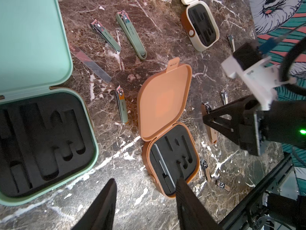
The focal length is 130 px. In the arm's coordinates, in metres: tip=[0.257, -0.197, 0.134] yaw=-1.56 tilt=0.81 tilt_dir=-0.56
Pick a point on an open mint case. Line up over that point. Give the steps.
Open mint case: pixel (14, 50)
Where the gripper would land: (106, 160)
Gap right in the image ~ -0.108 m
Gap up in the image ~ 0.114 m
Image right, in the arm's axes = (cos(yaw), sin(yaw)) = (cos(-1.56), sin(-1.56)) = (0.011, -1.000)
Image up, in the arm's axes = (-sin(yaw), cos(yaw)) = (1.000, 0.011)
Move = gap right * image right + gap up * image up = -0.108 * (0.011, -1.000) + 0.114 * (1.000, 0.011) = (0.113, 0.109) m
New position = tip + move = (0.257, -0.197) + (0.113, 0.109) = (0.370, -0.088) m
Distance to move = sqrt(0.113**2 + 0.109**2) = 0.157 m
Lined up to begin with (within 0.02 m)? 0.157 >= 0.02, so no
